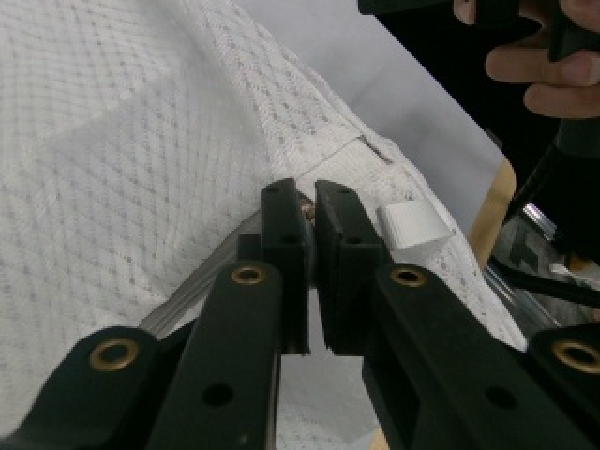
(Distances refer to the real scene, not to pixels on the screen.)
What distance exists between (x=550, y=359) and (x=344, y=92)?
23.0 centimetres

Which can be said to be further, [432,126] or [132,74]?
[432,126]

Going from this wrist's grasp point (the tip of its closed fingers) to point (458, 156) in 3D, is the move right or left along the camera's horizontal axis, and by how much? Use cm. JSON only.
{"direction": "right", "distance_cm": 10.9}

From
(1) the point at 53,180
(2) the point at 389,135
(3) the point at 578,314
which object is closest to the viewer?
(1) the point at 53,180

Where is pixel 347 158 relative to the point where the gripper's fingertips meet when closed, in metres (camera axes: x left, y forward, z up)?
(-0.015, 0.047, 0.028)

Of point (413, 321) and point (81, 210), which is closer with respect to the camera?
point (413, 321)

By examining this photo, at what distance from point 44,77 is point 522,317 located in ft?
4.733

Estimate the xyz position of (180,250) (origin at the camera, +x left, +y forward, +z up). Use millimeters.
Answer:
(49, 164, -10)

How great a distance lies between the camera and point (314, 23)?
0.282 m

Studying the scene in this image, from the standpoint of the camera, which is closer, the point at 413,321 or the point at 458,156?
the point at 413,321

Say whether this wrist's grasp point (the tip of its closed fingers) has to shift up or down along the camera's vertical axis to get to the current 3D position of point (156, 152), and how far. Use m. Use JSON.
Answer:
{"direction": "up", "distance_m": 0.033}

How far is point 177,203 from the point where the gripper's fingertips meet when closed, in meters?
0.080

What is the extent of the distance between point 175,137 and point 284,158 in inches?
2.20

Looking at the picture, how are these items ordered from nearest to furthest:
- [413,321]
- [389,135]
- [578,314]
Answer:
[413,321] → [389,135] → [578,314]

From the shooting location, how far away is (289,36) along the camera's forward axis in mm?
263

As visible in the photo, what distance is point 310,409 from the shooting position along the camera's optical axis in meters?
0.162

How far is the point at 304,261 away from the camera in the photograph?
0.085 metres

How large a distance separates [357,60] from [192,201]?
7.04 inches

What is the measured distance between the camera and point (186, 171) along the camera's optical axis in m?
0.171

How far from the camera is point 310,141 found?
0.510 feet

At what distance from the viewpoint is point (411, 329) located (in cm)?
6.4

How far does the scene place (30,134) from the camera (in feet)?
0.497

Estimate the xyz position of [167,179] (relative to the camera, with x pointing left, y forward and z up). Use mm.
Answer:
(56, 169, 19)

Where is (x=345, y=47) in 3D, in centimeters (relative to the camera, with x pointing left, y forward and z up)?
(-3.2, 28.7, 12.4)

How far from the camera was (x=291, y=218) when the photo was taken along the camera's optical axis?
9.4 centimetres

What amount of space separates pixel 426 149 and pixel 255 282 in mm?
236

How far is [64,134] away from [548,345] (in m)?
0.169
